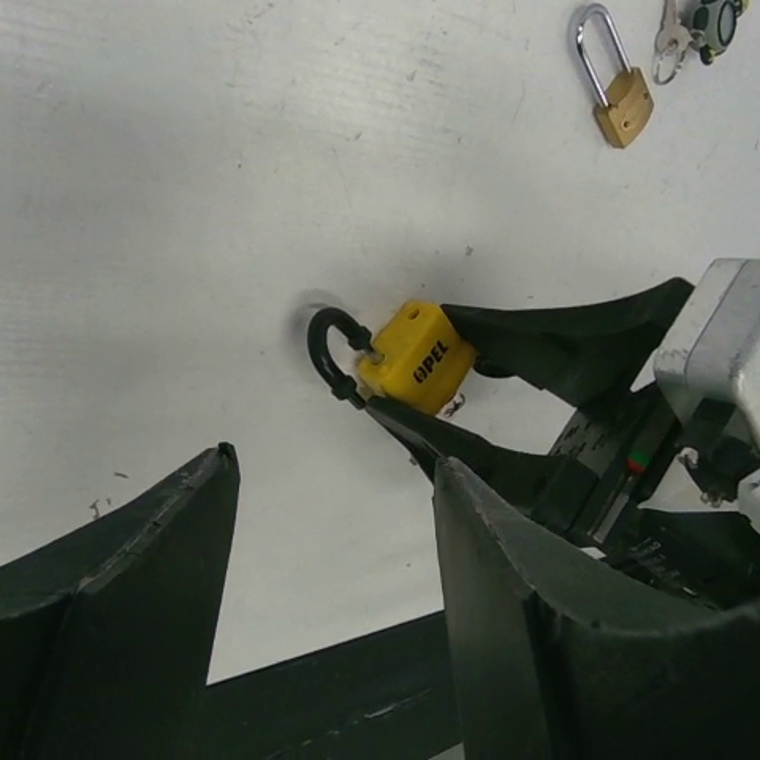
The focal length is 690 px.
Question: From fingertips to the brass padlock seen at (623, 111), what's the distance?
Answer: Around 28.4 centimetres

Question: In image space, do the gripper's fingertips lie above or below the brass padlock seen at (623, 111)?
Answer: Below

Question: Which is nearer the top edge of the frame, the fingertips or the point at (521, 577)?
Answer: The fingertips

